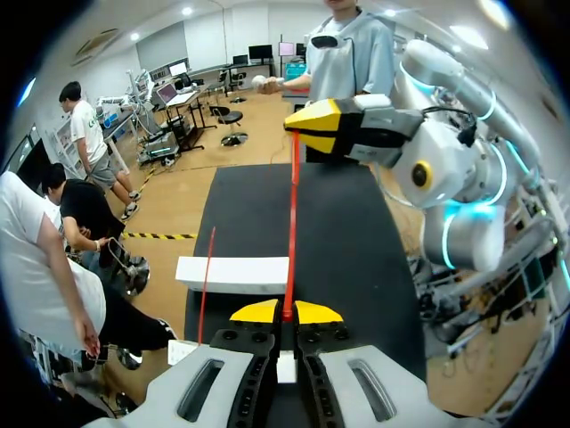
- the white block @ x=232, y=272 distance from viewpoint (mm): 400
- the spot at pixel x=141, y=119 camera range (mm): 1672
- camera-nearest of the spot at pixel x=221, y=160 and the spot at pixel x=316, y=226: spot at pixel x=316, y=226
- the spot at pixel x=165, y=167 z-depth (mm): 2041
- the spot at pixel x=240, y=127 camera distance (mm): 2531
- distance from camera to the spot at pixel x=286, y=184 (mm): 715
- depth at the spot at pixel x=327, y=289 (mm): 486
